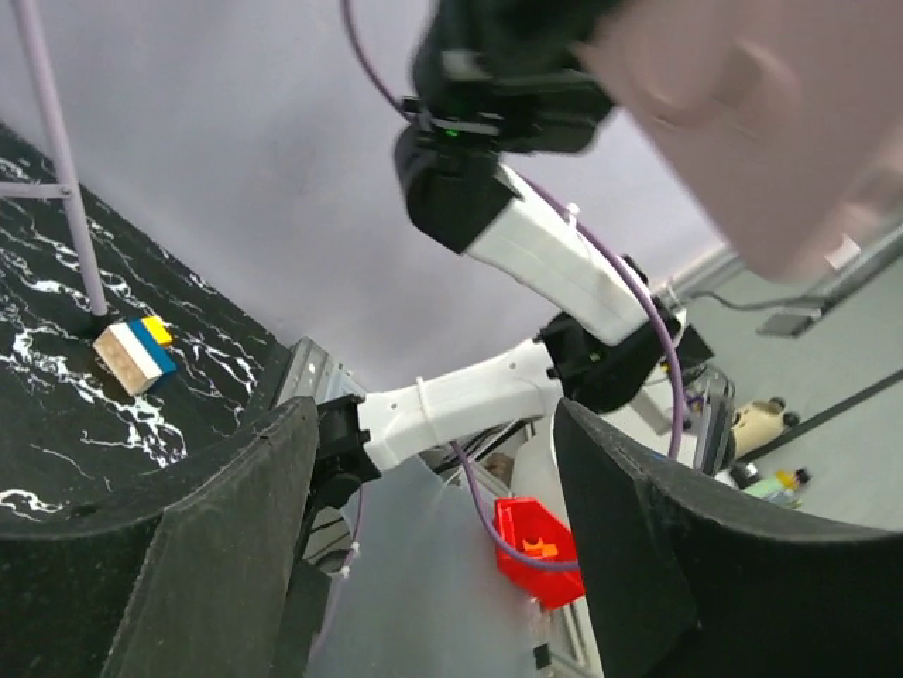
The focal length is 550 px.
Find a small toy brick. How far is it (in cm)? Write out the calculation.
Position in the image: (127, 346)
Edge pixels: (110, 325), (154, 382)
Span in the image = √((154 - 110)² + (382 - 325)²) = 72 px
Actual span ≈ 7.0 cm
Depth = focal length · actual span / span in the image = 550 · 7.0 / 72 = 53.5 cm
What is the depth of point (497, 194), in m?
0.358
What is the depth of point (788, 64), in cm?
12.2
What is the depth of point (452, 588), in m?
0.744
